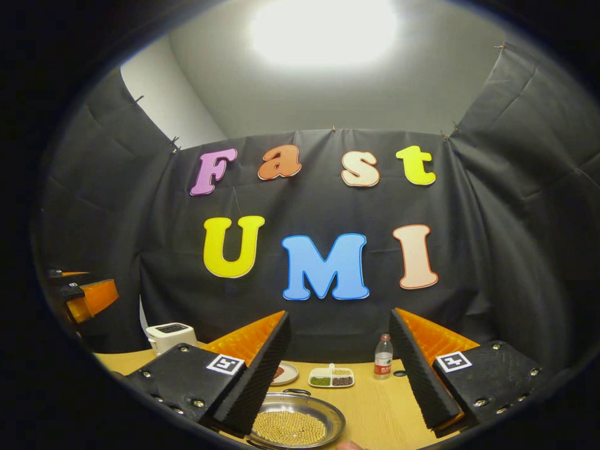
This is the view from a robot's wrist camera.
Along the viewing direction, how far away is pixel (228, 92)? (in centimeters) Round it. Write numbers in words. One hundred seventy centimetres
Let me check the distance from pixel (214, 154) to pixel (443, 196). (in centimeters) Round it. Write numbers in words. One hundred twenty-five centimetres
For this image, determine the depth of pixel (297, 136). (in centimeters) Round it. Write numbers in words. One hundred seven centimetres
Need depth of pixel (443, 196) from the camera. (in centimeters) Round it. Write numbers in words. Seventy-six centimetres
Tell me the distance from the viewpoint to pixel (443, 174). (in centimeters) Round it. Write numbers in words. Seventy-nine centimetres
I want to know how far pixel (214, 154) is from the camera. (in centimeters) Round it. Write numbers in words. One hundred four centimetres
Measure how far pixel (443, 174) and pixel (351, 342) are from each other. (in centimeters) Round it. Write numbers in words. One hundred centimetres
